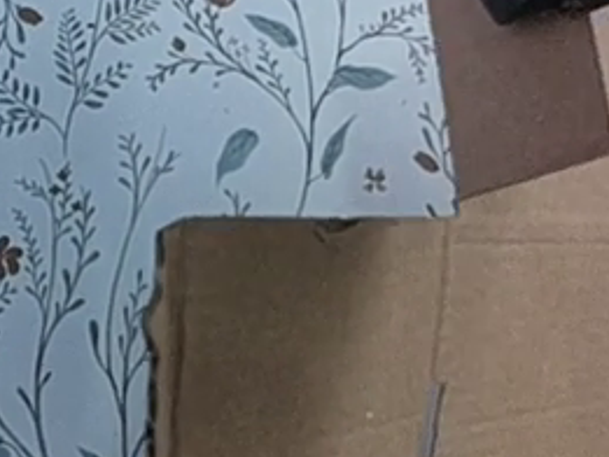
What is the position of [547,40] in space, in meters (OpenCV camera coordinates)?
(0.046, -0.034, 0.141)

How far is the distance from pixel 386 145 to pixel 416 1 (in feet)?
0.265

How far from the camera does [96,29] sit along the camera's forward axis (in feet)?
0.982

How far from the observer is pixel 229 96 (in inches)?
11.99

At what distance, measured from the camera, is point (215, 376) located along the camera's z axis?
0.140m

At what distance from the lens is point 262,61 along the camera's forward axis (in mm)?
315

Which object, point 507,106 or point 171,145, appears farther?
point 171,145

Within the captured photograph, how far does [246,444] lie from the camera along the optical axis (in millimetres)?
144

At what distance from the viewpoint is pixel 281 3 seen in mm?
329

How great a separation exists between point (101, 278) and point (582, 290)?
0.516 feet

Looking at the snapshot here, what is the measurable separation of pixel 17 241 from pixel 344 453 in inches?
6.06

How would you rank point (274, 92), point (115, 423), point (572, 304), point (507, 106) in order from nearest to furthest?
point (507, 106) → point (572, 304) → point (115, 423) → point (274, 92)

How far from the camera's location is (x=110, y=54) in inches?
11.68

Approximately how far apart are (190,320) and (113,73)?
0.183 m

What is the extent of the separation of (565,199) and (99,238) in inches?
6.27

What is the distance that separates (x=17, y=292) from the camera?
253 millimetres

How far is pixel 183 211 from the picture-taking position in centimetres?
28.2

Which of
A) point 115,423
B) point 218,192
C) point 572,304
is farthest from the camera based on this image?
point 218,192

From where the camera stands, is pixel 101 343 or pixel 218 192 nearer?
pixel 101 343

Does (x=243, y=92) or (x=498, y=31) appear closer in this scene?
(x=498, y=31)

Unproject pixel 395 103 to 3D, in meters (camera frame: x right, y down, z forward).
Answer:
(0.038, -0.051, 0.326)

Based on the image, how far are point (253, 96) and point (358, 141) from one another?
4.5 centimetres

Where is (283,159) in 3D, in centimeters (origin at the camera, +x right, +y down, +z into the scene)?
(-0.8, -2.6, 30.1)
